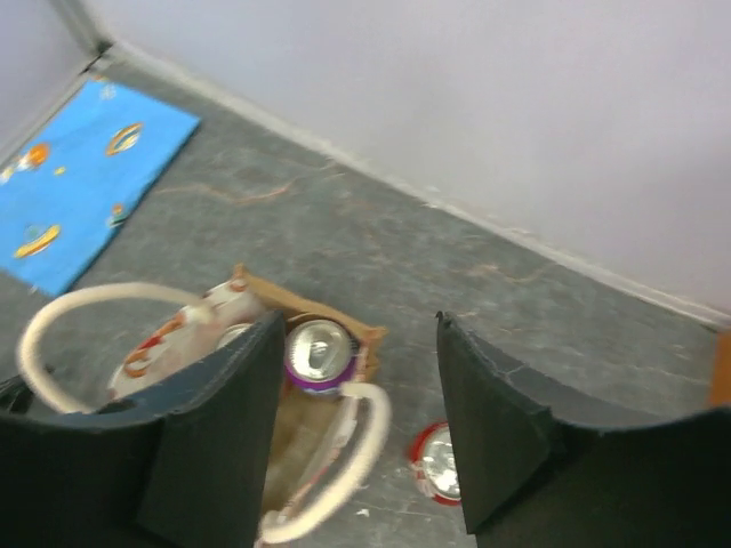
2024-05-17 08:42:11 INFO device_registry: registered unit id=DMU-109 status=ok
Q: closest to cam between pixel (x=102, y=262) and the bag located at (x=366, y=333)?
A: The bag located at (x=366, y=333)
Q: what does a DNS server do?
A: It translates domain names into IP addresses.
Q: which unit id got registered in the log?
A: DMU-109
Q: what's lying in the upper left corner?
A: flat blue item with colorful pictures
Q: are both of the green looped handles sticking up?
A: the handles are off-white, not green
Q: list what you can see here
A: gripper fingers, open bag, cans, flat blue item, orange thing at the edge, wall, floor
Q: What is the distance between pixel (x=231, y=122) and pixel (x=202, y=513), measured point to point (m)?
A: Around 0.607m
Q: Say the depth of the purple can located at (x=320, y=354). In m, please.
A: Around 0.379m
